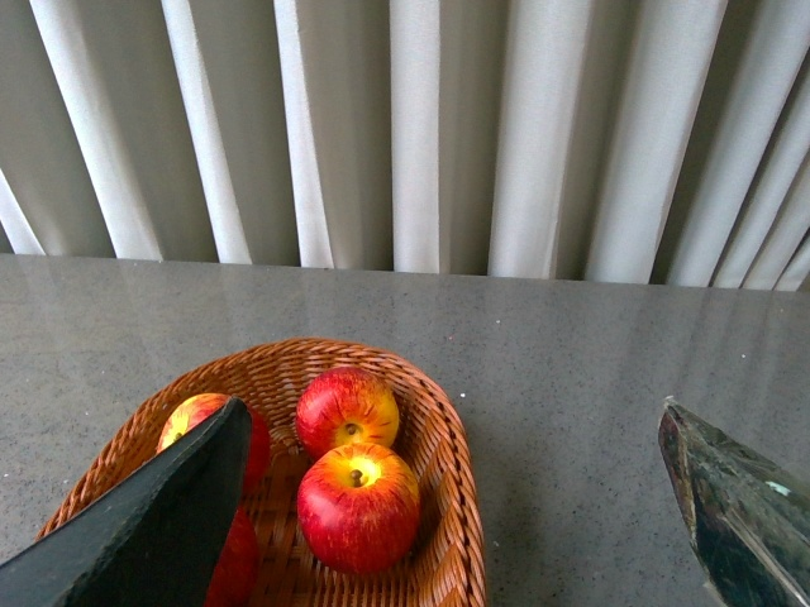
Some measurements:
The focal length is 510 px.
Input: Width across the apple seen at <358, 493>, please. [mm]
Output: Just about 69 millimeters.
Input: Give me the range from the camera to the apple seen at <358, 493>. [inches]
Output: Looks like 10.8 inches.
